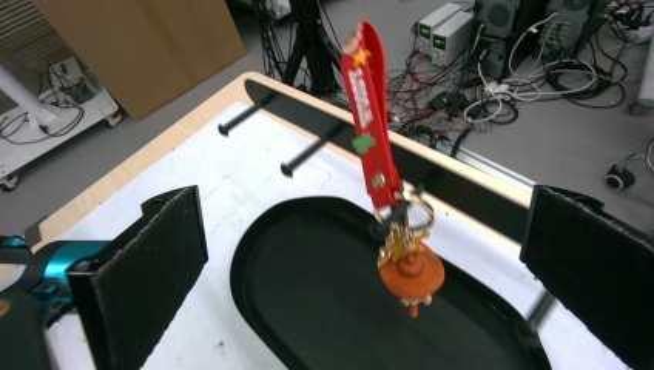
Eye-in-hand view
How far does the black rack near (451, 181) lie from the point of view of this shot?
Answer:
15.3 centimeters
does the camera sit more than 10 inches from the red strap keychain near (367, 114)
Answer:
no
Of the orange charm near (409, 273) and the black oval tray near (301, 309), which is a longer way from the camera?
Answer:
the black oval tray
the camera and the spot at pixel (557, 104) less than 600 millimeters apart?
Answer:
no
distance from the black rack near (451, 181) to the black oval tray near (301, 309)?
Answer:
22.5 centimeters
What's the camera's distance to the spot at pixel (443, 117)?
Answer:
128.3 centimeters
